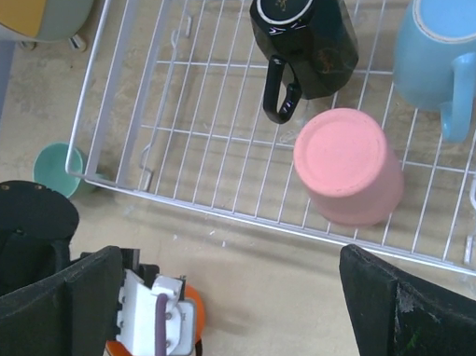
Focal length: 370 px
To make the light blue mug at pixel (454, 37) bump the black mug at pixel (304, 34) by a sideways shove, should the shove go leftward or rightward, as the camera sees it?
leftward
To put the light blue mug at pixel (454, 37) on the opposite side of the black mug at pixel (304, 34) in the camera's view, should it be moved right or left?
left
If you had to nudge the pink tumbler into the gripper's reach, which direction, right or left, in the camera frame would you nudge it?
left
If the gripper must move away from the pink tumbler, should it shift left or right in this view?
left
